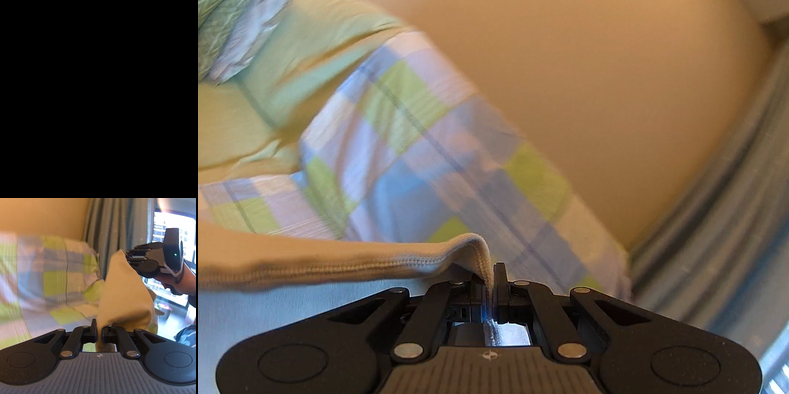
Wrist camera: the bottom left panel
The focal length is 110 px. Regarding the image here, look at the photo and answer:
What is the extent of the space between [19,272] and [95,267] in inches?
23.10

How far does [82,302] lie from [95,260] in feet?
1.17

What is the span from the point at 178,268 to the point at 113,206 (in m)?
0.87

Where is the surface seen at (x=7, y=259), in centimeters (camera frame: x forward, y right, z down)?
(38.6, -43.1, -17.5)

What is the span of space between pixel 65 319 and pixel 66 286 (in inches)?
9.83

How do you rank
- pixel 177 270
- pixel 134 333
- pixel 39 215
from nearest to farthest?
1. pixel 134 333
2. pixel 177 270
3. pixel 39 215

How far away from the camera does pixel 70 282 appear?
0.77 metres

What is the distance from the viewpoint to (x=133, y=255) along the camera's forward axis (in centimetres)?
28.9

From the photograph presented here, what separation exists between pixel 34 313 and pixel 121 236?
77.3 centimetres

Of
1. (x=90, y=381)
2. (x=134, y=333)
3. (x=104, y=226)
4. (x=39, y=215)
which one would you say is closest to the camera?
(x=90, y=381)

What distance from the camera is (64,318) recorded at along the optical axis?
587 millimetres

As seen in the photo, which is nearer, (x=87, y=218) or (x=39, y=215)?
(x=39, y=215)

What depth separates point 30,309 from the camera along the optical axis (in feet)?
1.80

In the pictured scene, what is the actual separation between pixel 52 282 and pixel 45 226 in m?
0.46

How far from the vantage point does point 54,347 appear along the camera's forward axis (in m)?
0.07

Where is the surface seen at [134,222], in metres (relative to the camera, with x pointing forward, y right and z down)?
(0.680, 0.262, -0.538)

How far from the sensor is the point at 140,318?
12.0 cm

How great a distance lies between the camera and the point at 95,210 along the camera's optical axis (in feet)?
2.71

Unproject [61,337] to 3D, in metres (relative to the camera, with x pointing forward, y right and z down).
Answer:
(0.083, -0.030, 0.033)

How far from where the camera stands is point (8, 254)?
392mm

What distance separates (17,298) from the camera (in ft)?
1.56

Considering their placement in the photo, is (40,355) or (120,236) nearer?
(40,355)
